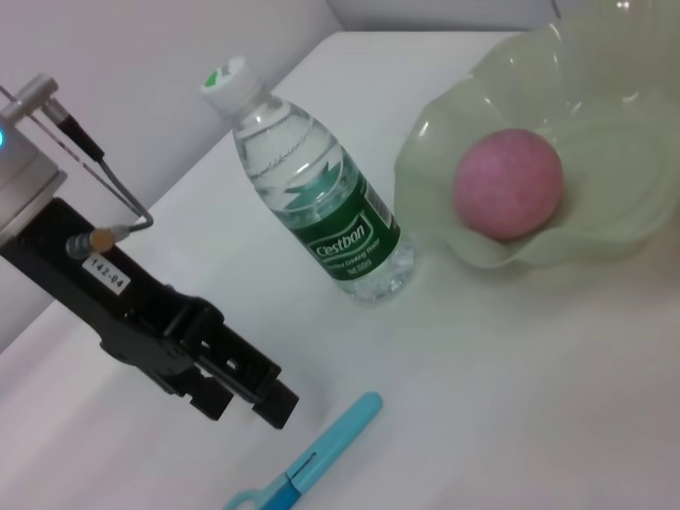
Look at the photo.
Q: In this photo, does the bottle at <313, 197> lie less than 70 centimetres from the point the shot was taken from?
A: yes
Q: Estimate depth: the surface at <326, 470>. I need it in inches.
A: 14.3 inches
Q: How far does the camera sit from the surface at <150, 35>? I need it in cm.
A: 74.4 centimetres
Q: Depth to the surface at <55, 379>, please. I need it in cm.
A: 62.2 centimetres
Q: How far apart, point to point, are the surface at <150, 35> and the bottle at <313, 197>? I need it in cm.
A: 47.7 centimetres
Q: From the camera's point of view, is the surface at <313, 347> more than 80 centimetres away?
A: no
